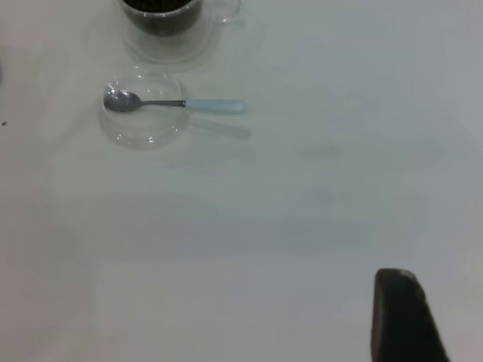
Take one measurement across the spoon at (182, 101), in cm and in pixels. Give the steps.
Real size ≈ 13.4 cm
Endpoints: (103, 100), (244, 103)
Size in pixels = √((244 - 103)² + (103 - 100)²) = 141 px
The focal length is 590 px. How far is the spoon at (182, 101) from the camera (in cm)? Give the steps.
Depth = focal length × real size / size in pixels = 590 × 13.4 / 141 = 56.1 cm
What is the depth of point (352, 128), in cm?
55.9
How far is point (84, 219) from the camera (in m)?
0.506
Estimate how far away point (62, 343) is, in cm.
45.1
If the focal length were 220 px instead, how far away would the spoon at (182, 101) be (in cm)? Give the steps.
Depth = focal length × real size / size in pixels = 220 × 13.4 / 141 = 20.9 cm
